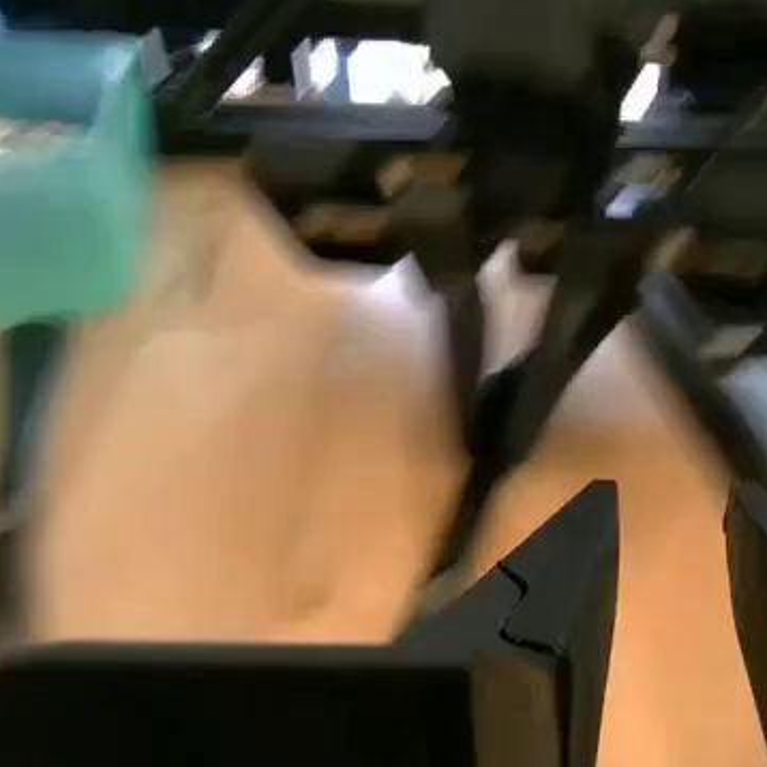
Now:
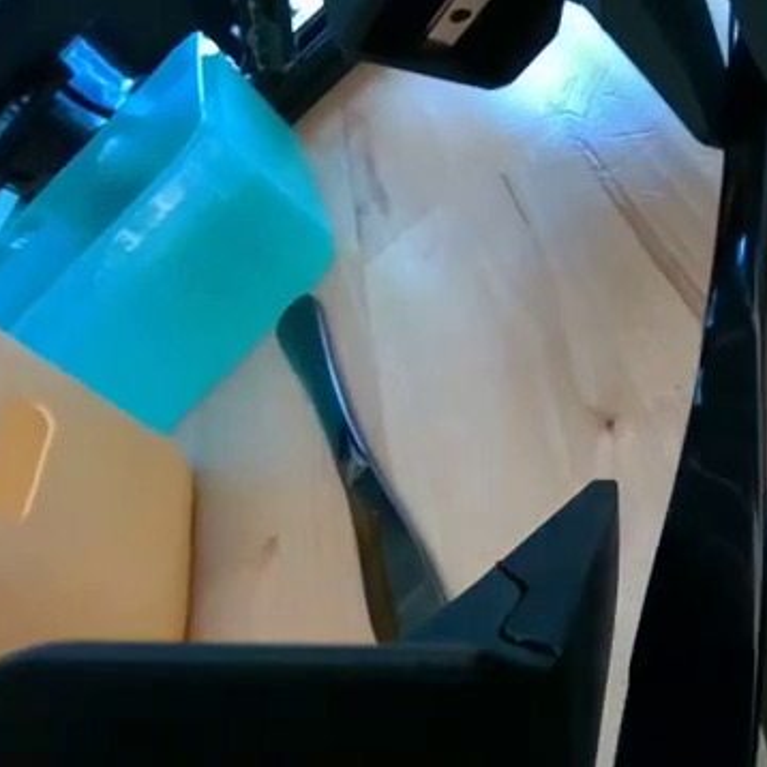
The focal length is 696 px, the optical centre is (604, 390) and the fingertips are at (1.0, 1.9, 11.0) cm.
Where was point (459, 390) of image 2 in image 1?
[172, 508]
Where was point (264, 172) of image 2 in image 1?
[107, 196]
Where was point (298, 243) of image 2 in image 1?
[95, 267]
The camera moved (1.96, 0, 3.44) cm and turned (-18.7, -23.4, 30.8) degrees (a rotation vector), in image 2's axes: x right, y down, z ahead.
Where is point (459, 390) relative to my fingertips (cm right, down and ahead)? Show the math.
Same point in image 1: (172, 508)
Lens distortion: small
With the camera's turn undone = (172, 508) rotated by (18.7, 23.4, -30.8) degrees = (543, 390)
Disparity in x = 543 - 459 = 84 px
Pixels from centre = 543 - 604 = -61 px
Depth = (focal length * move right - pixels from centre * move ahead) / disparity = (696 * 1.96 - (-61) * 3.44) / 84 = (1364.16 - (-209.84)) / 84 = 1574 / 84 = 18.7 cm
Right of the camera = (x - centre x) * depth / focal length = (459 - 604) * 18.7 / 696 = -3.9 cm
Down from the camera = (y - centre y) * depth / focal length = (390 - 390) * 18.7 / 696 = 0.0 cm
Offset = (right, down, depth) - fingertips = (-3.9, 0.0, 18.7) - (1.0, 1.9, 11.0) = (-4.9, -1.9, 7.7) cm
Would closing now pinch that exact spot? no
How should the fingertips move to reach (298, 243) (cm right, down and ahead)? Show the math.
Same point in image 1: (95, 267)
Lens distortion: small
With the camera's turn undone = (95, 267) rotated by (18.7, 23.4, -30.8) degrees = (376, 251)
Disparity in x = 376 - 298 = 78 px
Pixels from centre = 376 - 604 = -228 px
Depth = (focal length * move right - pixels from centre * move ahead) / disparity = (696 * 1.96 - (-228) * 3.44) / 78 = (1364.16 - (-784.32)) / 78 = 2148.48 / 78 = 27.5 cm
Right of the camera = (x - centre x) * depth / focal length = (298 - 604) * 27.5 / 696 = -12.1 cm
Down from the camera = (y - centre y) * depth / focal length = (243 - 390) * 27.5 / 696 = -5.8 cm
Offset = (right, down, depth) - fingertips = (-12.1, -5.8, 27.5) - (1.0, 1.9, 11.0) = (-13.1, -7.7, 16.5) cm
Would closing now pinch that exact spot? no
